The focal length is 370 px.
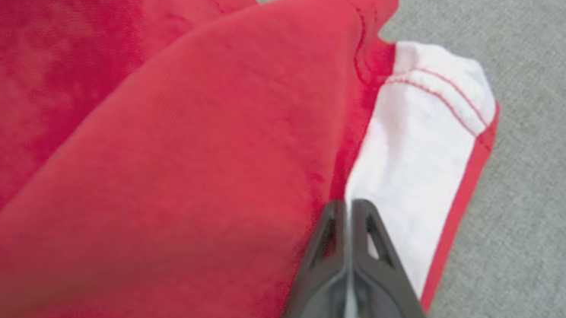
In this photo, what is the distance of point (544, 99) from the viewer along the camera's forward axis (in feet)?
0.42

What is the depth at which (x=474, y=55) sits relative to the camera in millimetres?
134

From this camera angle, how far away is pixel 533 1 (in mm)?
163

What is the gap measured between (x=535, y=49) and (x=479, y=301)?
0.375 feet

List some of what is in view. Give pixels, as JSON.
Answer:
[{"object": "white band", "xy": [416, 157]}]

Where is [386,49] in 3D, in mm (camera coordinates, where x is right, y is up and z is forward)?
(34, 37, 121)

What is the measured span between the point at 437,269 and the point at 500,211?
0.03 m

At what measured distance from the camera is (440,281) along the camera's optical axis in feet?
0.29

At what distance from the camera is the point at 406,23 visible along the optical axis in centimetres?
13.9

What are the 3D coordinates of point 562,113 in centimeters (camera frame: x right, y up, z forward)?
(10.5, 1.7, 12.7)

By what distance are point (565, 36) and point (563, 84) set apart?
36 millimetres

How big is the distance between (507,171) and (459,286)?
0.04m

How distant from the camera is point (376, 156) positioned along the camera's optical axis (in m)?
0.10

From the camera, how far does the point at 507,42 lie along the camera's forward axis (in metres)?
0.14

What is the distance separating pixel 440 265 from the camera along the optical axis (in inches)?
3.56
